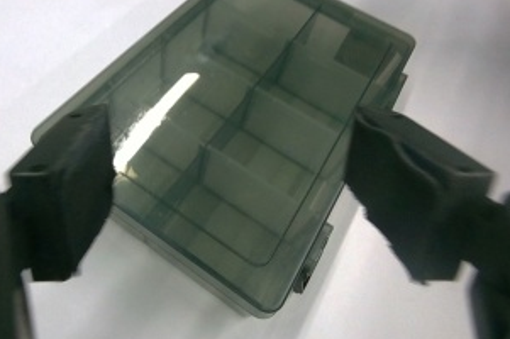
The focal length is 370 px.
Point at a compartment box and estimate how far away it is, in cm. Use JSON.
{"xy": [232, 92], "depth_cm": 25.1}
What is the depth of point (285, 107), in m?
0.199
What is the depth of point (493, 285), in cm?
6.6
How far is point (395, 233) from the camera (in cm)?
8.7
